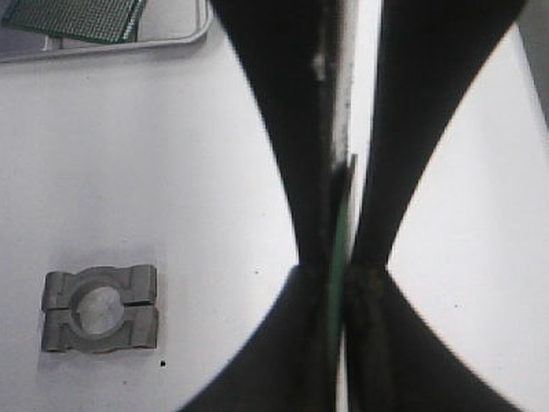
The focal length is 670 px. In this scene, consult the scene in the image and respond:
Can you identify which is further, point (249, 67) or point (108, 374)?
point (108, 374)

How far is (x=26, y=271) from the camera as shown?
0.36 metres

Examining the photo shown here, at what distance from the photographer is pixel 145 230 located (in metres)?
0.36

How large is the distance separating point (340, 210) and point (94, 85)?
12.05 inches

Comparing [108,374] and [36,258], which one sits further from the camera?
[36,258]

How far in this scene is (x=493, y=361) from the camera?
0.32 metres

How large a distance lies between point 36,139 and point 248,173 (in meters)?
0.12

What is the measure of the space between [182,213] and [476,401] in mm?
297

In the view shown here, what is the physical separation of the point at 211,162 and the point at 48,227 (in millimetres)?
90

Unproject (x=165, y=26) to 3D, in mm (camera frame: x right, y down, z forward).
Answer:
(-65, -108, 408)

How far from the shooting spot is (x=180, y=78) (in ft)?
1.30

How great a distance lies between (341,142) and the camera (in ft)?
0.41

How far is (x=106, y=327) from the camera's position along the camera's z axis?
0.34 m

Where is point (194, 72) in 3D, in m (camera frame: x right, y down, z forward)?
(-0.047, -0.079, 0.397)

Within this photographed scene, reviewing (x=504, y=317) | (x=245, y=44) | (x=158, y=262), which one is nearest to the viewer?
(x=245, y=44)

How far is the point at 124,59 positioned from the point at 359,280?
32.2 cm

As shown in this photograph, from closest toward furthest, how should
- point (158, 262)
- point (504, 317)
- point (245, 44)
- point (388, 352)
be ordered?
1. point (388, 352)
2. point (245, 44)
3. point (504, 317)
4. point (158, 262)

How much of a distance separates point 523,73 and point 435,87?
29.6 cm

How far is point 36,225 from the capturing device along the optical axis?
1.213 feet

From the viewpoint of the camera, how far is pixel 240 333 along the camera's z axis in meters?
0.34

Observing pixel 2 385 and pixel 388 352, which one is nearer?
pixel 388 352

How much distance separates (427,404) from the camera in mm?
75

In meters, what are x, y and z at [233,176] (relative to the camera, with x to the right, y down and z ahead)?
(-0.022, -0.016, 0.370)
